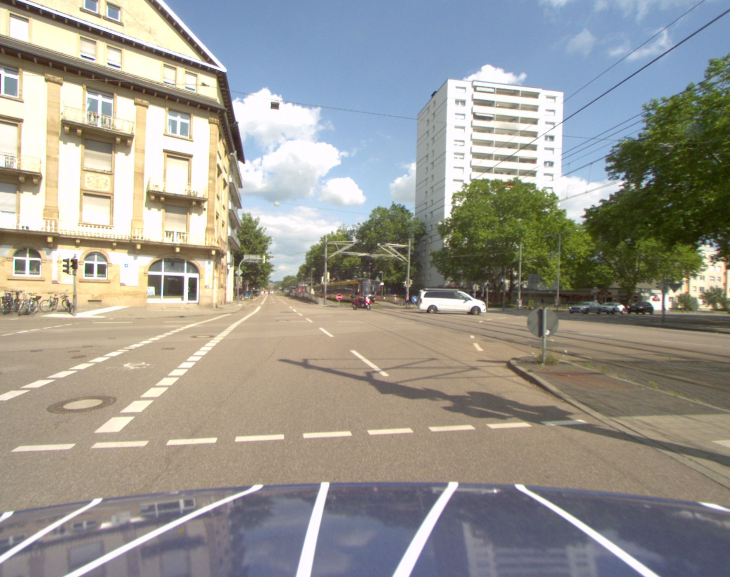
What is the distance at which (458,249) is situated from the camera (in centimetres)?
6782

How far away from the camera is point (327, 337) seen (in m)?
13.3

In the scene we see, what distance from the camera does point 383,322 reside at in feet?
71.0

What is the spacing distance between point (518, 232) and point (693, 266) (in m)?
30.0

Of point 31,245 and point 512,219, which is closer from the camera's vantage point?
point 31,245

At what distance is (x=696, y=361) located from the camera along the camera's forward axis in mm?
11067

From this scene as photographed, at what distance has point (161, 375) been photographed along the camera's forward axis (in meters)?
6.91

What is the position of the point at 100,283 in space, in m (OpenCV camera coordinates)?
(-17.77, -0.36, 23.54)

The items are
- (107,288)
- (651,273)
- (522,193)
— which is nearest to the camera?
(107,288)

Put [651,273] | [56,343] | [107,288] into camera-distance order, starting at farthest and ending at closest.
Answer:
[651,273] → [107,288] → [56,343]

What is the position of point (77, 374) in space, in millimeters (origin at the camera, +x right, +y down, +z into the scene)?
(-5626, 1676, 6773)

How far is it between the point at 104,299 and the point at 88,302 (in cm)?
93

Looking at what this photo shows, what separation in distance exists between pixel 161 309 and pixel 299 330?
15.2 m

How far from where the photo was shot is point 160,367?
756cm

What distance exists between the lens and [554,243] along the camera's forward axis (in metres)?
60.2

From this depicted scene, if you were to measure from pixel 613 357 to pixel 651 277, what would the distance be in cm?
8492

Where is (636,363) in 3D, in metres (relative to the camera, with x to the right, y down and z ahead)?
(6.79, 1.91, 10.44)

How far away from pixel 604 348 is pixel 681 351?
2344mm

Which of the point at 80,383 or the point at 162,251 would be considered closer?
the point at 80,383

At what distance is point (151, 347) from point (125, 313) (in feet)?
52.6

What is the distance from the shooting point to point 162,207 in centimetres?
2602

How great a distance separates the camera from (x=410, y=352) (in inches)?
421

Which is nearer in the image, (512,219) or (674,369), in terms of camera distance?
(674,369)
